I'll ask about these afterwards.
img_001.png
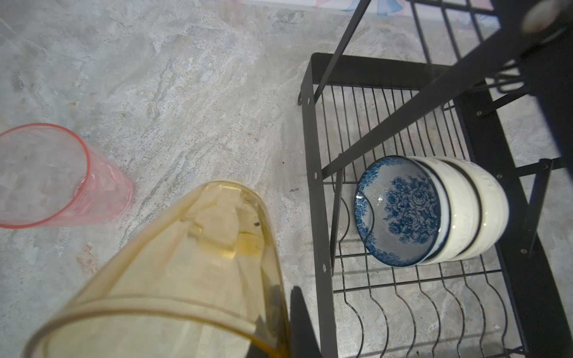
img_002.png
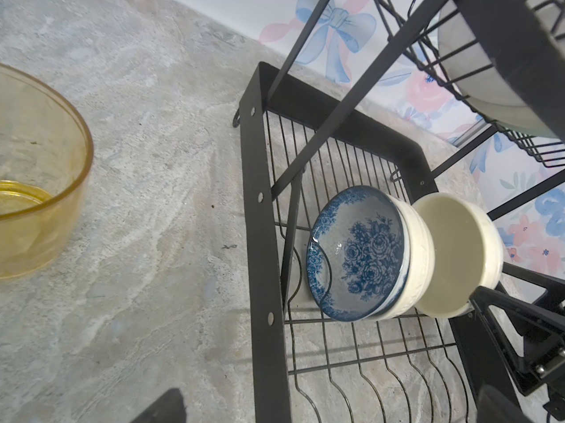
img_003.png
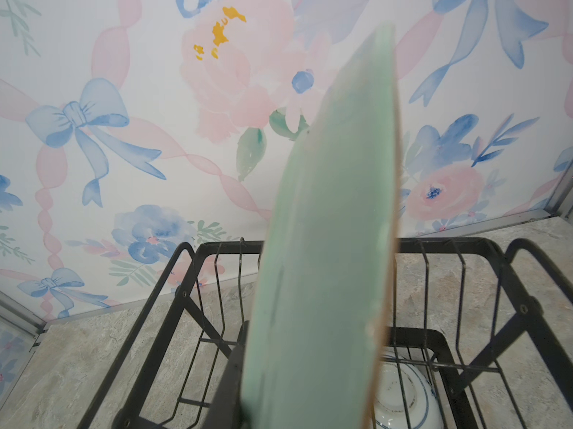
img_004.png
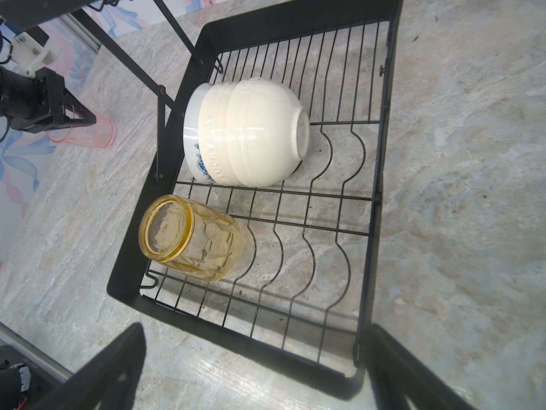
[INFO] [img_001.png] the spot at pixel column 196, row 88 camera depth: 12 inches
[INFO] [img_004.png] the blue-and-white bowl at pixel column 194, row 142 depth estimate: 10 inches
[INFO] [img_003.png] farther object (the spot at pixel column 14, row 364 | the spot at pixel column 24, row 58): The spot at pixel column 14, row 364
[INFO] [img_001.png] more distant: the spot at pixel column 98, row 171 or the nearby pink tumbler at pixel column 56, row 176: The nearby pink tumbler at pixel column 56, row 176
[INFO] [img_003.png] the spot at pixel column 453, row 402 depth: 11 inches
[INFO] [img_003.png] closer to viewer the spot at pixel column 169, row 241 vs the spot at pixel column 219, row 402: The spot at pixel column 219, row 402
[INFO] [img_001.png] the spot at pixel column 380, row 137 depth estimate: 5 inches
